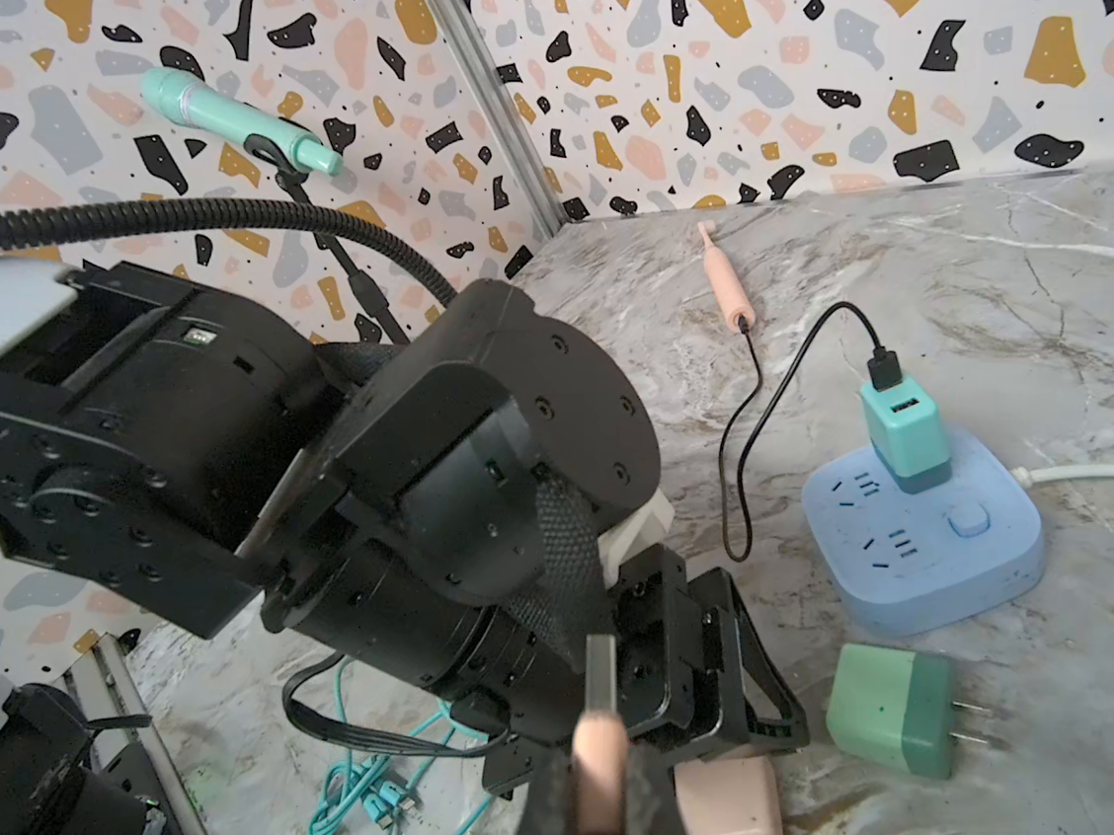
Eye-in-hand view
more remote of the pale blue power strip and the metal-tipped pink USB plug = pale blue power strip
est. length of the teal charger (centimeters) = 5.2
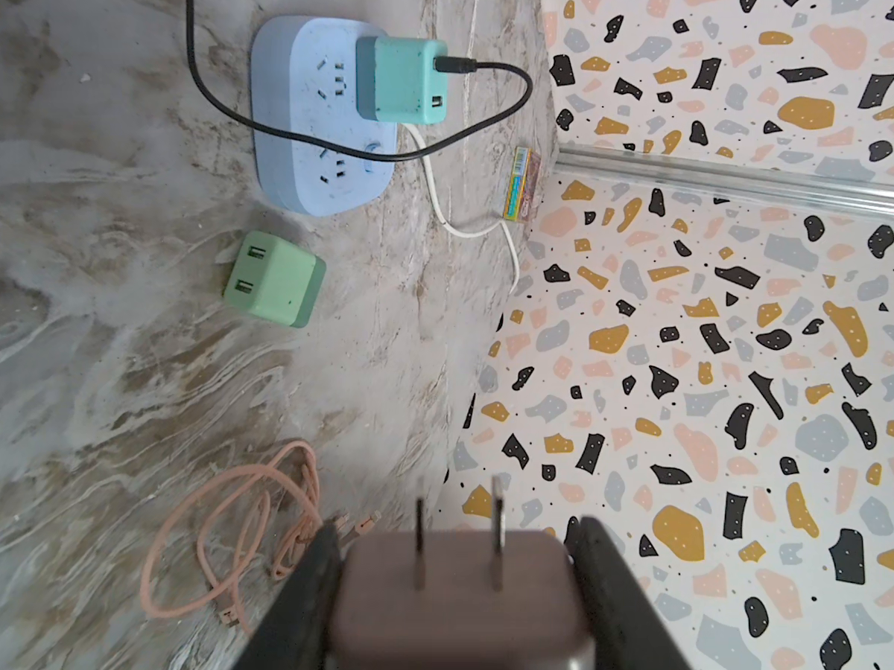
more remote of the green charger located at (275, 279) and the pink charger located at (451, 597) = green charger
